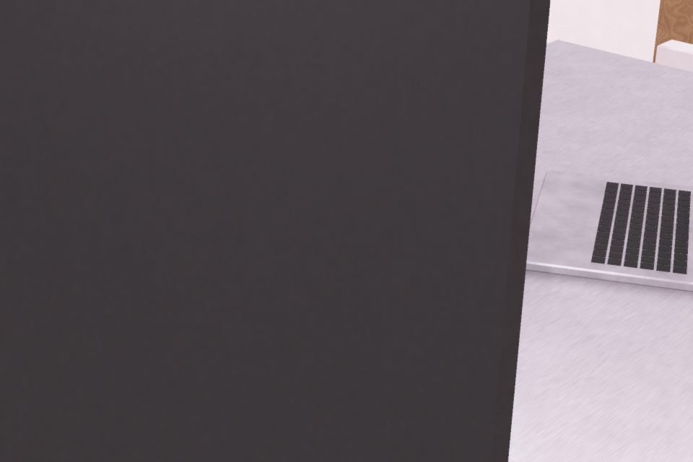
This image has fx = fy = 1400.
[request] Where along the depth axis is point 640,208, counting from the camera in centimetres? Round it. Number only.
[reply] 181
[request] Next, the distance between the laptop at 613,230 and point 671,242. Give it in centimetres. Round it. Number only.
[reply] 7
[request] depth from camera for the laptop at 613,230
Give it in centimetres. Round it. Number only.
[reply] 175
